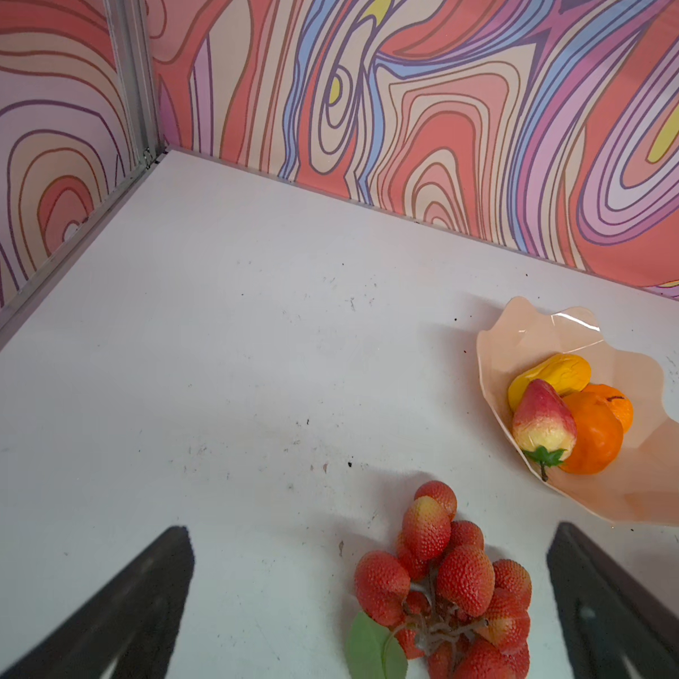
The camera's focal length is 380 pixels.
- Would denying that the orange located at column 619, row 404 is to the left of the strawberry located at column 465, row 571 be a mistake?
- no
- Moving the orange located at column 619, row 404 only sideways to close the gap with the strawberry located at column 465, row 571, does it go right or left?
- left
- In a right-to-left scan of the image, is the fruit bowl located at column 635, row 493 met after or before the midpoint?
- before
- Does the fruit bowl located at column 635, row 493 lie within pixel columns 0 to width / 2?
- no
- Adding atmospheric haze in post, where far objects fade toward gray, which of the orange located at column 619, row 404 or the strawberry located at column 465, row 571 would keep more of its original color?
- the strawberry
